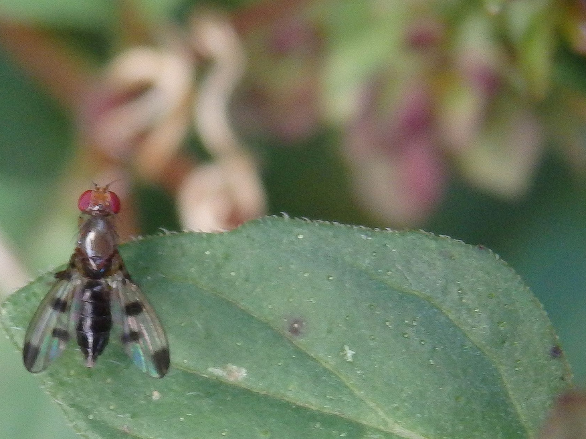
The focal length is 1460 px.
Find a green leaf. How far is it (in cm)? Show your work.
Pixel: (320, 385)
Endpoints: (45, 389), (567, 381)
Span in pixels = sqrt((567 - 45)^2 + (389 - 381)^2) = 522 px
True span: about 1.2 cm
Distance = focal length * true span / span in pixels = 1460 * 1.2 / 522 = 3.4 cm
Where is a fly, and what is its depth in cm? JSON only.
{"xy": [96, 299], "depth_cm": 4.3}
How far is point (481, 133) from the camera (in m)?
0.050
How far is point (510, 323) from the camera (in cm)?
3.5
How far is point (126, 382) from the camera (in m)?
0.035
